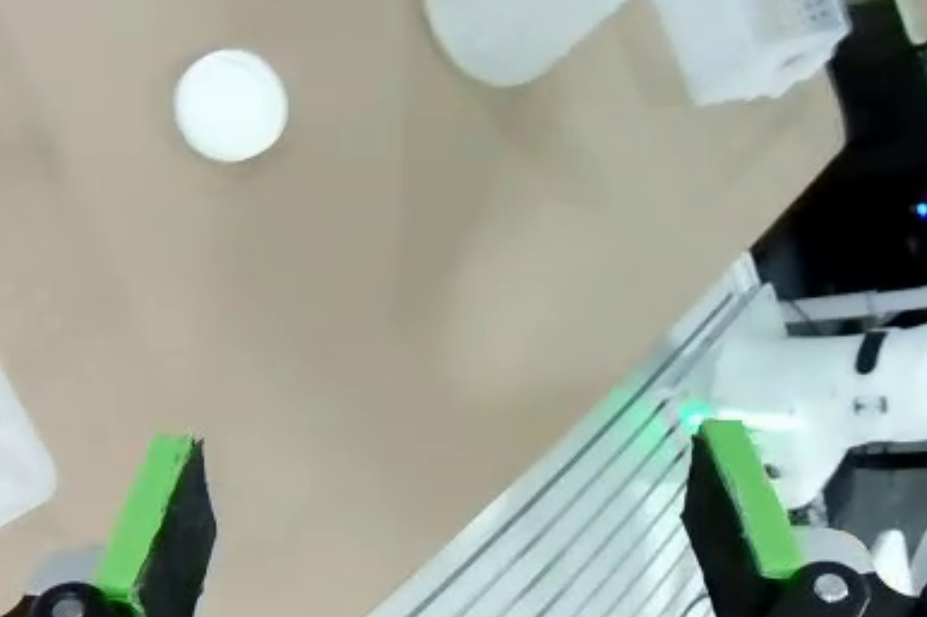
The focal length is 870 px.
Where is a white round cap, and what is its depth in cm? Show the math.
Pixel: (231, 99)
Endpoints: (231, 49), (231, 162)
Size in pixels = 162 - 49 = 113 px
Physical size ≈ 5.5 cm
Depth = focal length · physical size / size in pixels = 870 · 5.5 / 113 = 42.3 cm
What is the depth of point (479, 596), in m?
0.636
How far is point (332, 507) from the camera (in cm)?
40.7
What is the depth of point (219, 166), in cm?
39.7
